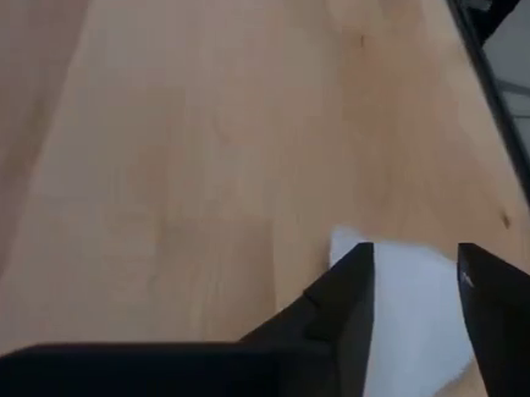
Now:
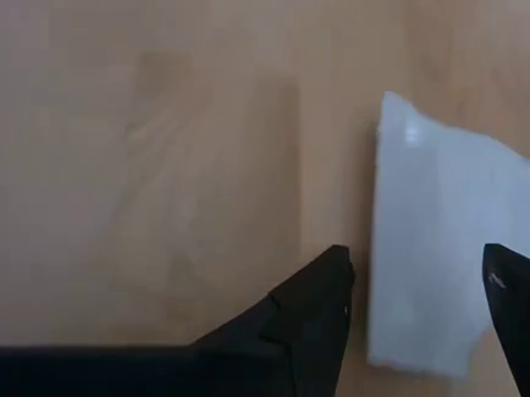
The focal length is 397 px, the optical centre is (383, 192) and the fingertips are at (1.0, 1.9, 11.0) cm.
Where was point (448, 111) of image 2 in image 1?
[391, 228]
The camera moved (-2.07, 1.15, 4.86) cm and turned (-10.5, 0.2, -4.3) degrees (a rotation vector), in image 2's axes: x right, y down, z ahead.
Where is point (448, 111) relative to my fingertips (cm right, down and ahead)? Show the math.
In image 1: (391, 228)
Lens distortion: small
Without the rotation = (391, 228) rotated by (10.5, -0.2, 4.3) degrees = (390, 156)
Shift in x = 390 − 448 = -58 px
Pixels from centre = 390 − 383 = 7 px
Depth = (focal length × move right − pixels from centre × move ahead) / shift = (397 × (-2.07) − 7 × 4.86) / (-58) = (-821.79 − 34.02) / (-58) = -855.81 / (-58) = 14.8 cm
Right of the camera = (x − centre x) × depth / focal length = (448 − 383) × 14.8 / 397 = 2.4 cm
Down from the camera = (y − centre y) × depth / focal length = (111 − 192) × 14.8 / 397 = -3.0 cm
Offset = (right, down, depth) − fingertips = (2.4, -3.0, 14.8) − (1.0, 1.9, 11.0) = (1.4, -4.9, 3.8) cm
Between the fingers? no
